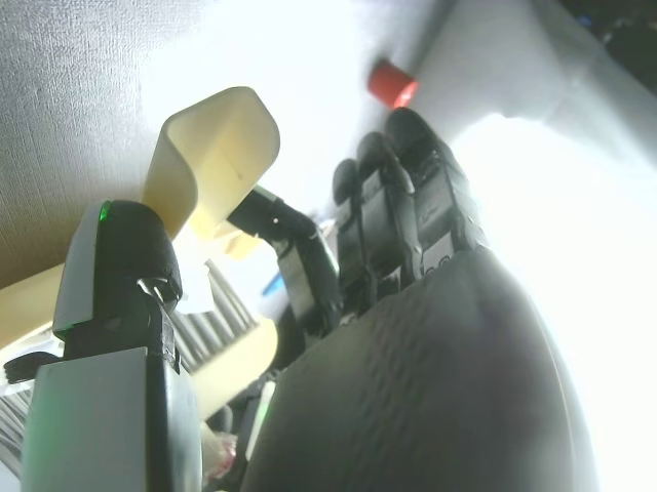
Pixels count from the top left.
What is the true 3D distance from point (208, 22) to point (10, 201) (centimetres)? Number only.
10.4
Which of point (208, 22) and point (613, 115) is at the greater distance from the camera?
point (613, 115)
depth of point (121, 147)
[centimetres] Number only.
14.6
